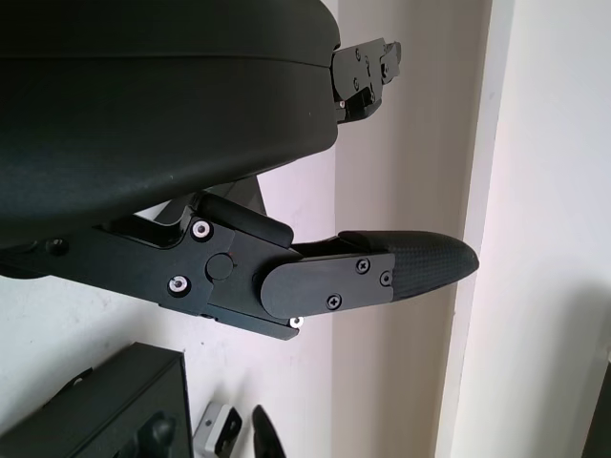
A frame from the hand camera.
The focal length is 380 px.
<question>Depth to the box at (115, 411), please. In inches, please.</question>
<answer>Around 6.4 inches.</answer>
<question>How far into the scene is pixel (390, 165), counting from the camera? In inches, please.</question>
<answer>Around 20.6 inches.</answer>
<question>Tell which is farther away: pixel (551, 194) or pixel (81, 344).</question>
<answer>Pixel (551, 194).</answer>
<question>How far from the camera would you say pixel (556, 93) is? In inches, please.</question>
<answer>Around 18.1 inches.</answer>
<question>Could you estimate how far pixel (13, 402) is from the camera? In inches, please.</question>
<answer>Around 6.0 inches.</answer>
